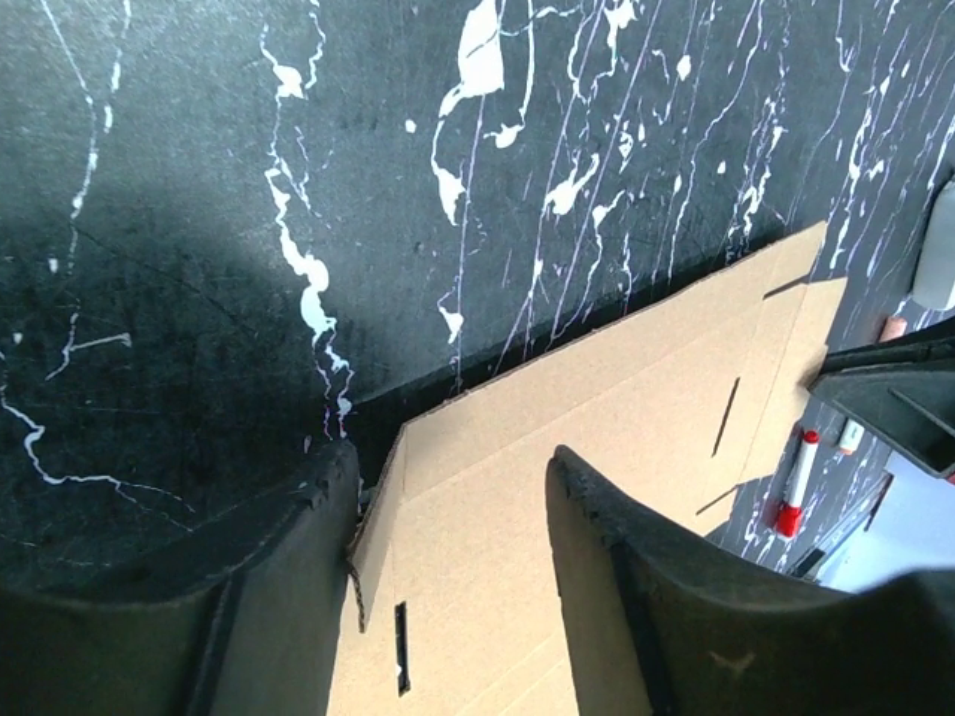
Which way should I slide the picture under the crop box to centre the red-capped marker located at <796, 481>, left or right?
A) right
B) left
B)

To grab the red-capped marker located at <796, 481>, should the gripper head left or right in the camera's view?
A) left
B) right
B)

